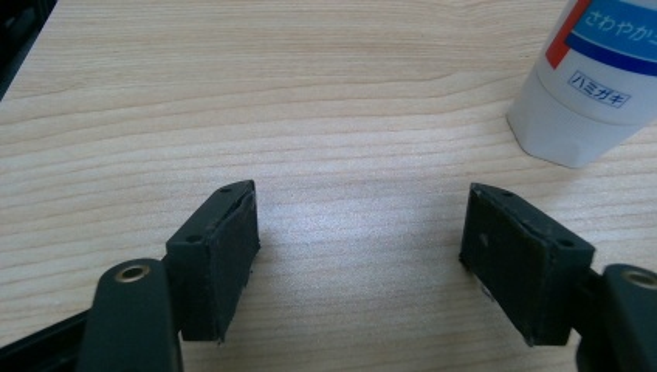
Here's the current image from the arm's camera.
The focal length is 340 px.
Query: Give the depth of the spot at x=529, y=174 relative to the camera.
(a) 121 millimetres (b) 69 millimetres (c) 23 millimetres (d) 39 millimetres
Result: a
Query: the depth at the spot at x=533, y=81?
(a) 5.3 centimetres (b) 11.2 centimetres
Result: b
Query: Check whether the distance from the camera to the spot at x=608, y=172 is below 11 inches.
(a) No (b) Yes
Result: b
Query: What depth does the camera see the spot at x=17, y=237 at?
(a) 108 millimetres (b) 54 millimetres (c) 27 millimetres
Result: a
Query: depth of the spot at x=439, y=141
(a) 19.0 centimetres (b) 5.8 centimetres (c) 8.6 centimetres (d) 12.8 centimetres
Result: d
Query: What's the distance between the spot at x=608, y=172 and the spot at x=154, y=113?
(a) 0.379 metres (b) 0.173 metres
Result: b
